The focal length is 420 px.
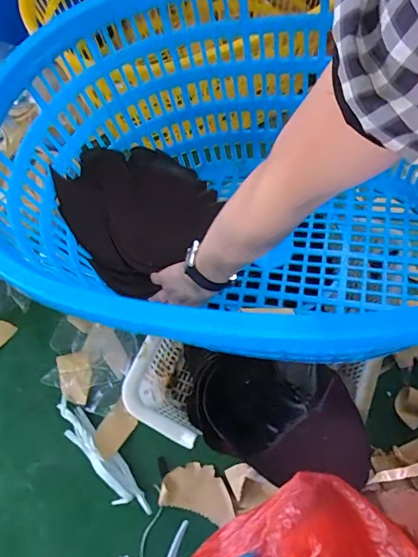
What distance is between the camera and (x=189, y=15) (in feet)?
1.933

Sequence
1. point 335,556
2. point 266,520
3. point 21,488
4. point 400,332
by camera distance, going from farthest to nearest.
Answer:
point 21,488 → point 266,520 → point 335,556 → point 400,332

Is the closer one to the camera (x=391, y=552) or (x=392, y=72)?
(x=392, y=72)

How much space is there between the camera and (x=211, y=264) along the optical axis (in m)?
0.437

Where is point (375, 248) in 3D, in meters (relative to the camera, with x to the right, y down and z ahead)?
(0.250, -0.046, 0.632)

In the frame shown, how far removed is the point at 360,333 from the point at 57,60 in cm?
51.7

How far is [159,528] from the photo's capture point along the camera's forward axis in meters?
0.662

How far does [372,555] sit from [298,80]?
60.6 centimetres

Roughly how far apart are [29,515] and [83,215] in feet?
1.587

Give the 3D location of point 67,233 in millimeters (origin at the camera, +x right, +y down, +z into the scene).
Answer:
(-200, -63, 594)

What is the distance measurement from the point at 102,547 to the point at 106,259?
45.7 cm

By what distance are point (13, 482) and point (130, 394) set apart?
269mm

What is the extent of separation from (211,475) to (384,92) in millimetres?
640

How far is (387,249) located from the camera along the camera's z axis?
629 millimetres

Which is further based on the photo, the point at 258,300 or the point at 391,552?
the point at 258,300

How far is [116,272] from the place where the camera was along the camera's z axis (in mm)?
641

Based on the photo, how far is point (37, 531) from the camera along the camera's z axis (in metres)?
0.663

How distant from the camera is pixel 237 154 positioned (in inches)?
29.53

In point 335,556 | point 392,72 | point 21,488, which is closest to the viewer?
point 392,72

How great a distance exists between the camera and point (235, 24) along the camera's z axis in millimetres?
590

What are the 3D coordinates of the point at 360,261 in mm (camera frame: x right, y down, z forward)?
(224, -25, 625)

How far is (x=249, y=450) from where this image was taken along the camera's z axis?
601 mm

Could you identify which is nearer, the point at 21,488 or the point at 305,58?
the point at 305,58
